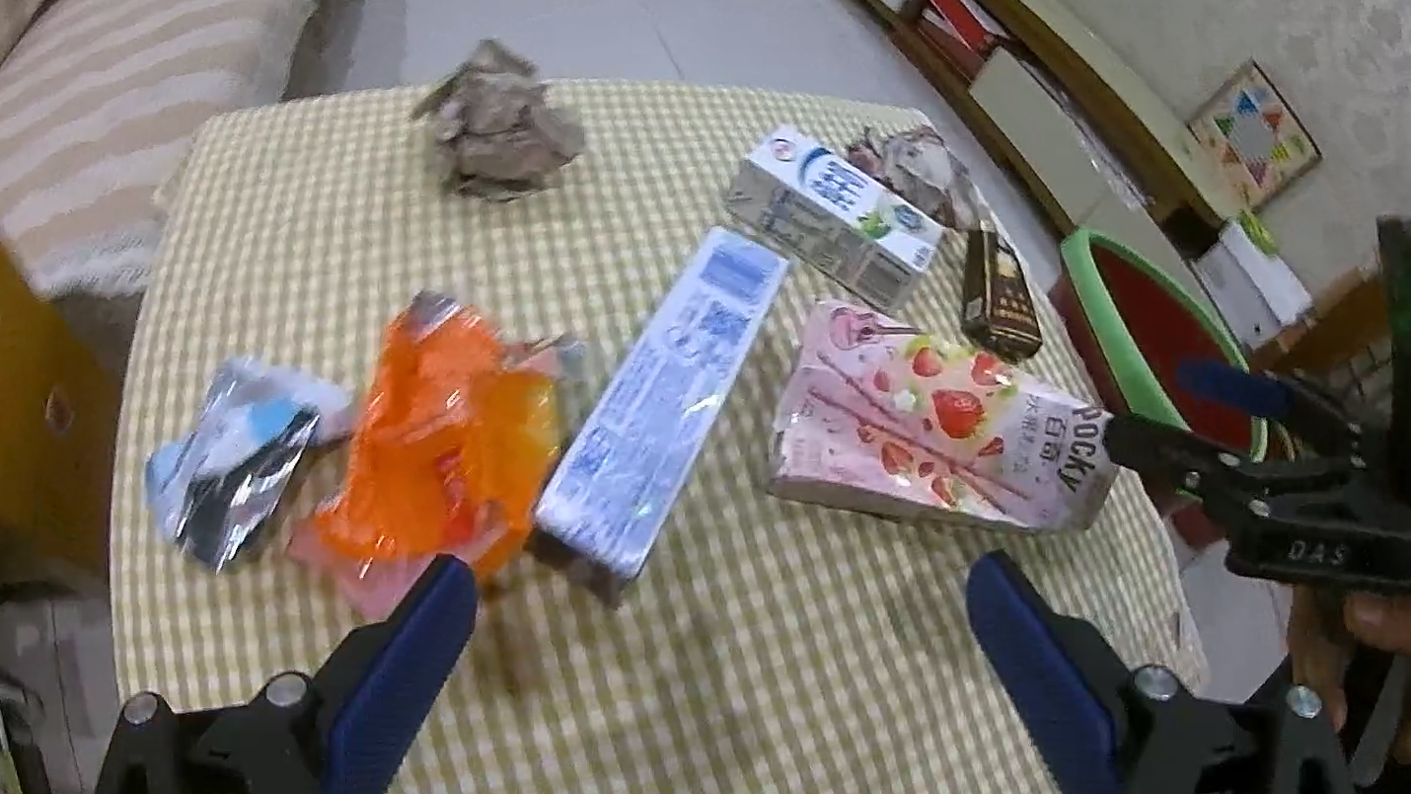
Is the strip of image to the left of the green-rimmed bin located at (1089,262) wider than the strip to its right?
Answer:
Yes.
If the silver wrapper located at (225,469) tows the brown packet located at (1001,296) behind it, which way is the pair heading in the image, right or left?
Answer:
Left.
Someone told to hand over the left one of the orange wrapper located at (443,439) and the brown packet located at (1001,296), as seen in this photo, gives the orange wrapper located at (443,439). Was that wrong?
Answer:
No.
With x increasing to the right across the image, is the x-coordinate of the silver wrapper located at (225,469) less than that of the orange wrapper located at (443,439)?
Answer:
Yes.
